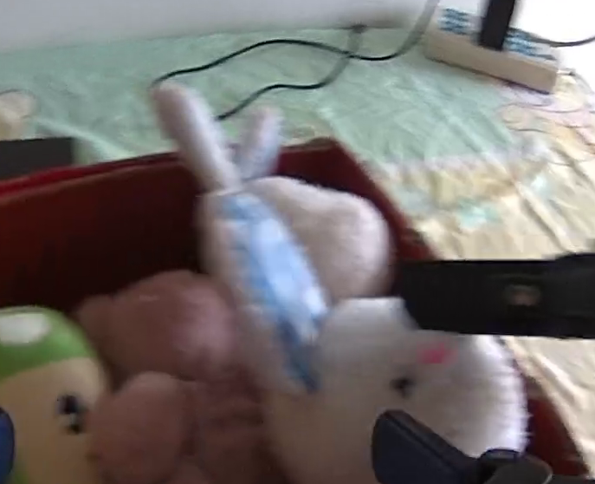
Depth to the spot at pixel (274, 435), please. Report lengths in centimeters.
18.0 cm
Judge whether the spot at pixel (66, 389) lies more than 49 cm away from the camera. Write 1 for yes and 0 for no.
0
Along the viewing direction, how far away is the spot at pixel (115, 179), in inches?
10.0 in
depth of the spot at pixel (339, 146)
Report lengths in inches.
11.5 in
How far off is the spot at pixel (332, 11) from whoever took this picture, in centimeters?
70.3 cm
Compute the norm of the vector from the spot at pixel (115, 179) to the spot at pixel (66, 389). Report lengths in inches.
3.7 in
